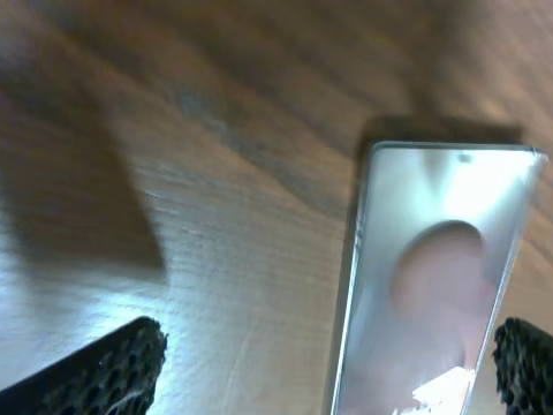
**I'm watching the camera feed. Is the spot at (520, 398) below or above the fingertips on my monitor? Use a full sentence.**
In the picture, the spot at (520, 398) is below the fingertips.

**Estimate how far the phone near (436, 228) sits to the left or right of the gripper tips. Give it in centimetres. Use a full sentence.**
The side-to-side move that centers the gripper on the phone near (436, 228) is 3.9 centimetres to the right.

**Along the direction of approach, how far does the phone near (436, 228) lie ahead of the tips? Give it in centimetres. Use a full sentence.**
Moving straight along its axis, the tool tip reaches the level of the phone near (436, 228) after 4.9 centimetres.

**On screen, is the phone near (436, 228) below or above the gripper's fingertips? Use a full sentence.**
The phone near (436, 228) appears above the gripper's fingertips in the frame.

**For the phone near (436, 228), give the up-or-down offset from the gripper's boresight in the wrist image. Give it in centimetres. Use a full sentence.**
Viewed through the wrist-mounted camera, the phone near (436, 228) is displaced vertically from the gripper's boresight by 0.5 centimetres up.

